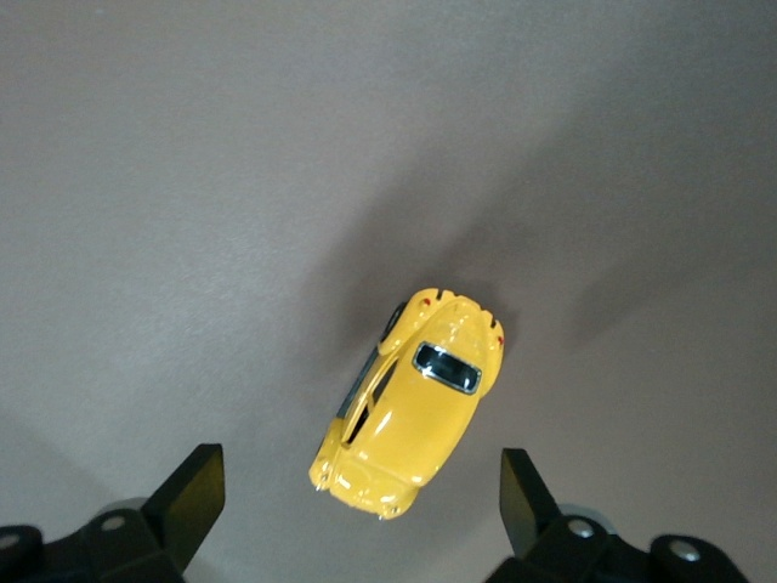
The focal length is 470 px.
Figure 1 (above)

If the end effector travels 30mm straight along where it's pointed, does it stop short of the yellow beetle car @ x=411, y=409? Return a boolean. false
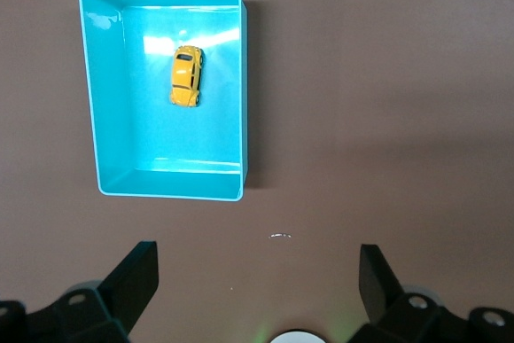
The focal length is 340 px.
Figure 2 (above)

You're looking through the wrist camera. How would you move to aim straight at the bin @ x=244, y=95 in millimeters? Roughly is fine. Approximately 50mm to the left and 90mm up.
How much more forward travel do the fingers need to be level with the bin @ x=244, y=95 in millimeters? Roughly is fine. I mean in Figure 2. 397mm from the fingertips.
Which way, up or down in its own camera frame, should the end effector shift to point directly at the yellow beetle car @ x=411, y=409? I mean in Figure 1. Direction: up.
